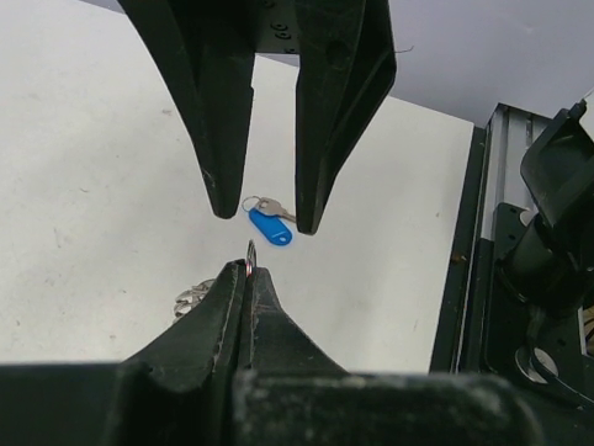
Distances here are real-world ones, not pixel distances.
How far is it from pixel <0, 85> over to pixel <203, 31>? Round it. 44 centimetres
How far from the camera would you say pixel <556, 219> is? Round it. 32 centimetres
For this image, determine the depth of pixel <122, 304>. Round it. 34 centimetres
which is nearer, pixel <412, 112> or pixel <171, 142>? pixel <171, 142>
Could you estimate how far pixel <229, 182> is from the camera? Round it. 21 centimetres
